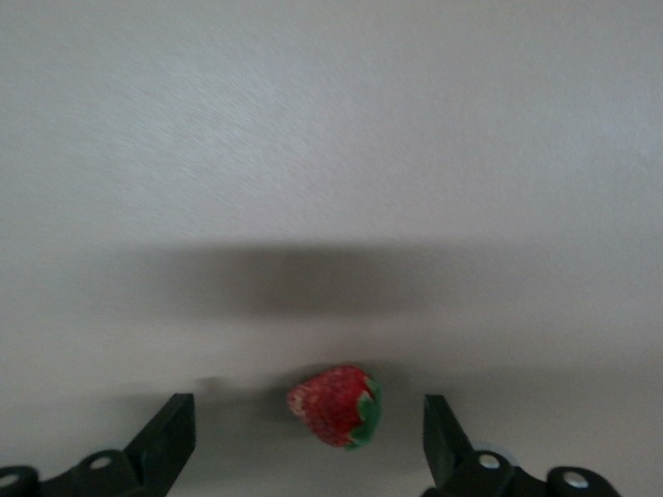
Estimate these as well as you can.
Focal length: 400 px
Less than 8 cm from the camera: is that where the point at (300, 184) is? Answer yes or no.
No

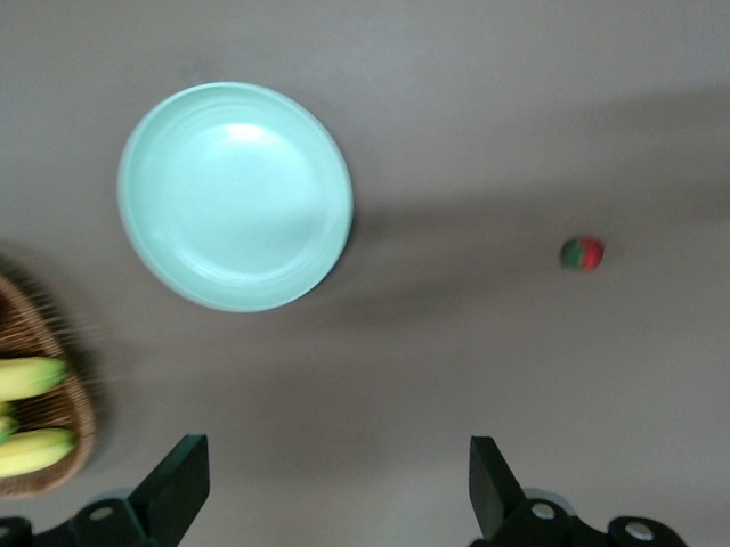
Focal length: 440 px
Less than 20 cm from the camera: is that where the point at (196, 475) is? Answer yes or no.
Yes

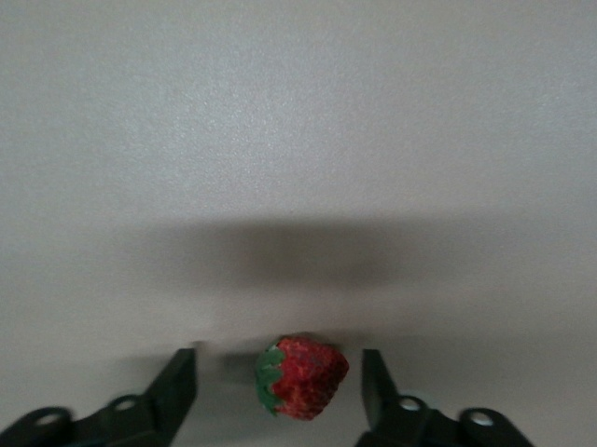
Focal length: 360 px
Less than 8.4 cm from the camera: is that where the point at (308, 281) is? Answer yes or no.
No

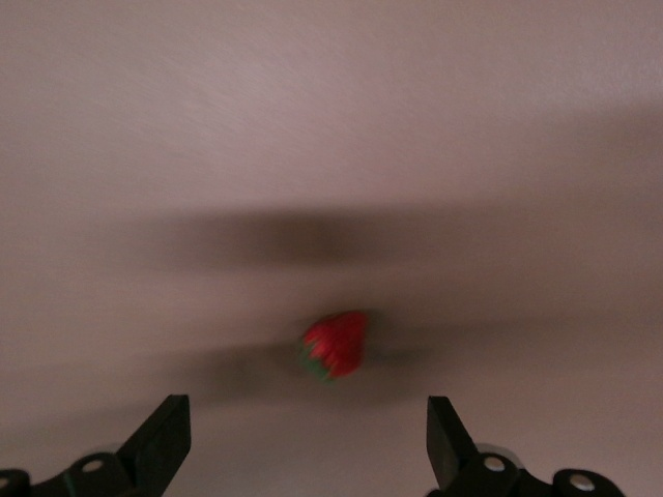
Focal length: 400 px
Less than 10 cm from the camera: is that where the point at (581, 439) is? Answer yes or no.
No

